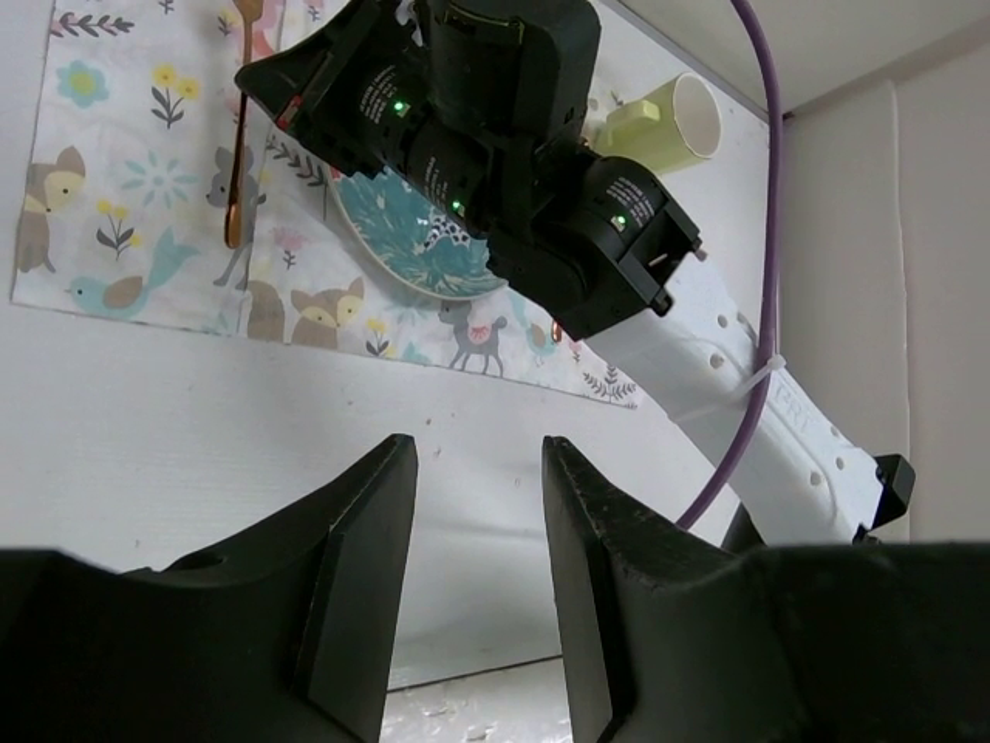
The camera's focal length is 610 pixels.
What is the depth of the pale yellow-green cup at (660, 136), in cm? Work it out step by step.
Physical size ≈ 7.9 cm
Endpoints: (641, 99), (678, 169)
Size in pixels = sqrt((678 - 641)^2 + (169 - 99)^2) = 79 px
Distance = focal length * physical size / size in pixels = 610 * 7.9 / 79 = 61.0 cm
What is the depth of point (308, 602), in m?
0.068
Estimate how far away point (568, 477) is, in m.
0.110
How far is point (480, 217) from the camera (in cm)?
30.8
